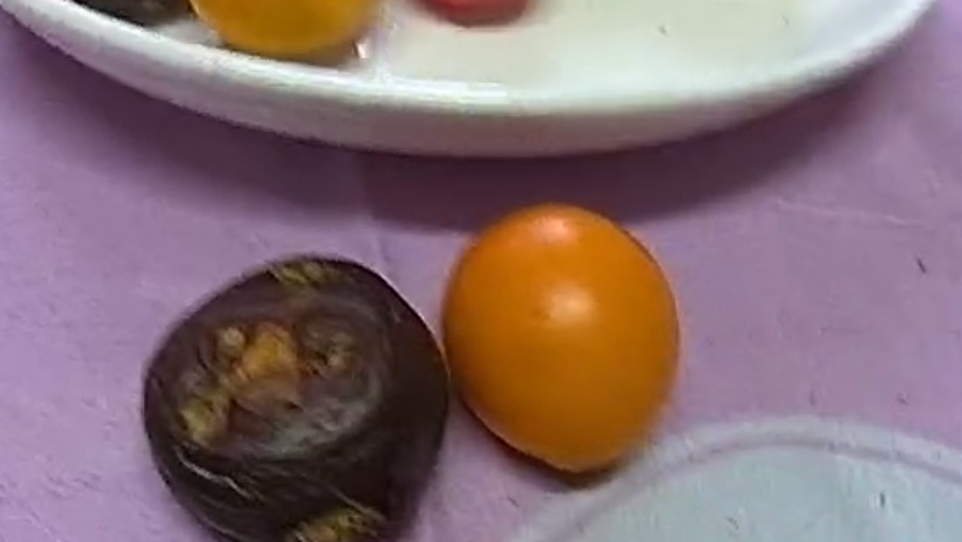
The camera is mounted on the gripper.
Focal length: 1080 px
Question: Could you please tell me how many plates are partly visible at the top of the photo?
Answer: Just one.

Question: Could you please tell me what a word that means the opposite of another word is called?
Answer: A word that means the opposite of another is called an antonym.

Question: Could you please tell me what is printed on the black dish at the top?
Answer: The dish is actually white.

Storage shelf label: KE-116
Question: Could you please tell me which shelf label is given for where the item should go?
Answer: The shelf label given is KE-116.

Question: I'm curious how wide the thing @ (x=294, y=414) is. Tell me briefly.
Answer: About 4.3 centimeters.

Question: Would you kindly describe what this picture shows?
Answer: A dark brown round item with lighter markings and a smooth orange one sit side by side on a purple surface, below a white dish holding more colourful items.

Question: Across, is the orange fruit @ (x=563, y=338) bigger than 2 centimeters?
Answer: Yes.

